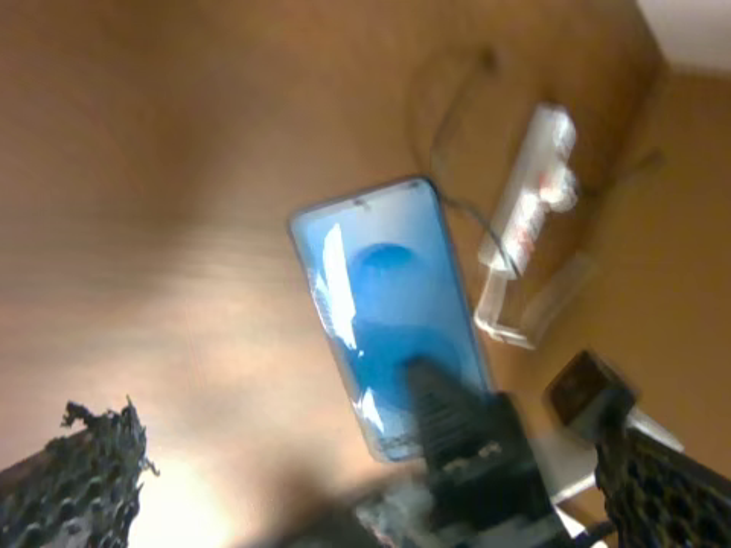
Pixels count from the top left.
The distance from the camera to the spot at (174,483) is 15.8 in.
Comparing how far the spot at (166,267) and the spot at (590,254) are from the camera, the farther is the spot at (590,254).
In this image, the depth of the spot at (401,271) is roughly 10.0 in.
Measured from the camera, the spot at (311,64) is 13.1 in away.
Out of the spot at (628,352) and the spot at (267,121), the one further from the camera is the spot at (628,352).
